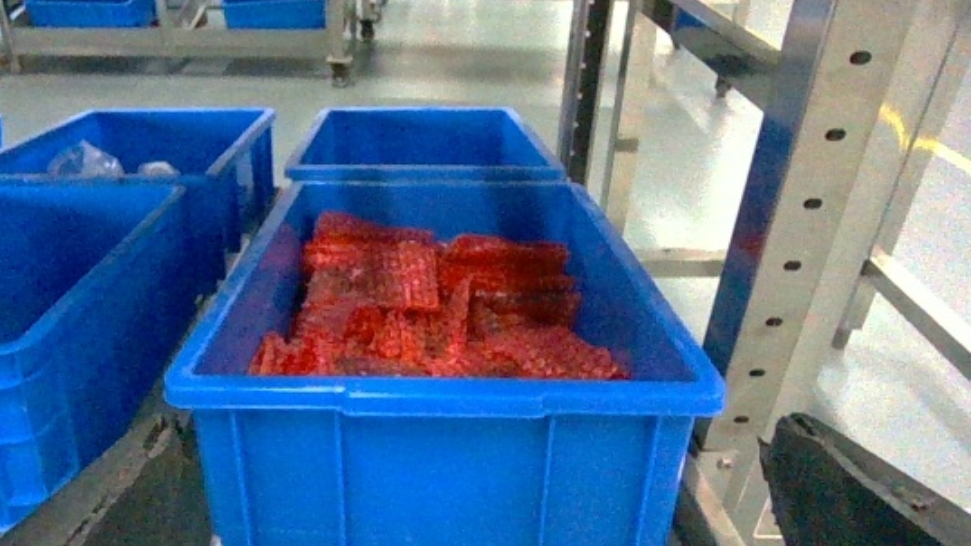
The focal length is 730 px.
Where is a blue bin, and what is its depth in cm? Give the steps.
Position in the image: (382, 474)
Edges: (169, 376), (718, 376)
Apparent span = 718 - 169 = 549 px
Actual span: about 34.5 cm
Distance = focal length * actual span / apparent span = 730 * 34.5 / 549 = 45.9 cm
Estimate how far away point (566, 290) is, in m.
0.799
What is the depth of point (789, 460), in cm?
9.6
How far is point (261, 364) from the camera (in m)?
0.598
